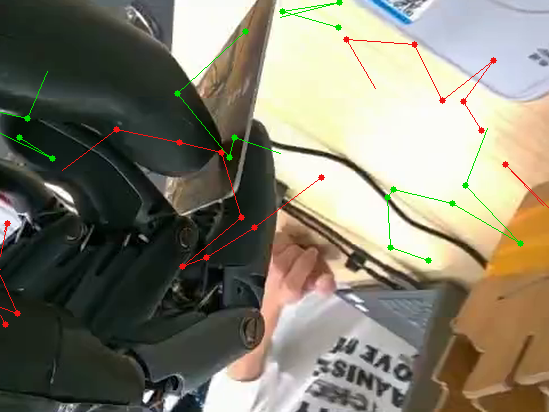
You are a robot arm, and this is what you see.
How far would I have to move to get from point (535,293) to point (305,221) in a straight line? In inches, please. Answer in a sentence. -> I'd say 12.5 in.
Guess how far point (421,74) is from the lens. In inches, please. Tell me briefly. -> Around 10.0 in.
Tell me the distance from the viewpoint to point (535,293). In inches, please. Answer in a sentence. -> Its depth is about 8.2 in.
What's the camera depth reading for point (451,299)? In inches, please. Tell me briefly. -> About 17.2 in from the camera.
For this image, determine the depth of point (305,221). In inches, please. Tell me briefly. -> Depth: 20.4 in.
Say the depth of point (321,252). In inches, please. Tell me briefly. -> 22.4 in from the camera.
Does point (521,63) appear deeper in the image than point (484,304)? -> no
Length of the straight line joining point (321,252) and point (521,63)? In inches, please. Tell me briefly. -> Roughly 16.1 in in a straight line.
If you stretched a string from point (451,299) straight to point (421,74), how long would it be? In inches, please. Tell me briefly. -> Looks like 9.6 in.
